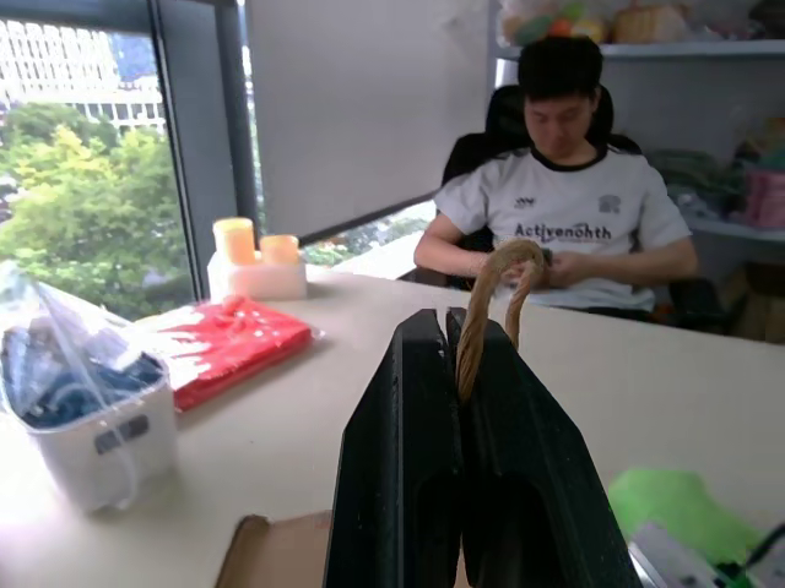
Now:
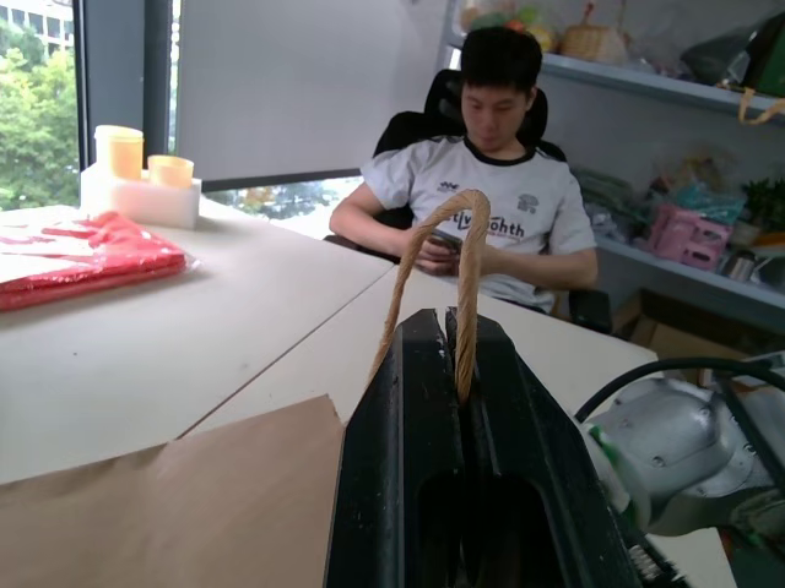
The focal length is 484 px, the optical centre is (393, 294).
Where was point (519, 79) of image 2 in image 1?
[582, 85]
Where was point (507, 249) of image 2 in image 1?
[596, 253]
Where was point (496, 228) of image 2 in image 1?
[581, 235]
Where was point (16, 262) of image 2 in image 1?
[186, 364]
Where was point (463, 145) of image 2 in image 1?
[531, 157]
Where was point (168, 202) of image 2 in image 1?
[282, 278]
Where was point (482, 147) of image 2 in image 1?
[552, 156]
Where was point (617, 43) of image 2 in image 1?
[674, 18]
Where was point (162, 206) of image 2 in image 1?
[277, 282]
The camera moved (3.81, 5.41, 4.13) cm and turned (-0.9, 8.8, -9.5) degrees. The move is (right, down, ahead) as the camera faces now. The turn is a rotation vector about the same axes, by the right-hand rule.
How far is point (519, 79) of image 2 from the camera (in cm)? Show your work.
Same point in image 1: (582, 85)
Lens distortion: small
Without the rotation = (582, 85) rotated by (0.9, -8.8, 9.5) degrees = (532, 114)
Disparity in y = 114 − 79 = 35 px
Pixels from centre = 114 − 294 = -180 px
Depth = (focal length × move down − pixels from centre × move ahead) ÷ disparity = (484 × 5.41 − (-180) × 4.13) ÷ 35 = (2618.44 − (-743.4)) ÷ 35 = 3361.84 ÷ 35 = 96.1 cm
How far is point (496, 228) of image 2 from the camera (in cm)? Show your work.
Same point in image 1: (581, 235)
Lens distortion: small
Without the rotation = (581, 235) rotated by (0.9, -8.8, 9.5) degrees = (507, 255)
Disparity in y = 255 − 228 = 27 px
Pixels from centre = 255 − 294 = -39 px
Depth = (focal length × move down − pixels from centre × move ahead) ÷ disparity = (484 × 5.41 − (-39) × 4.13) ÷ 27 = (2618.44 − (-161.07)) ÷ 27 = 2779.51 ÷ 27 = 102.9 cm
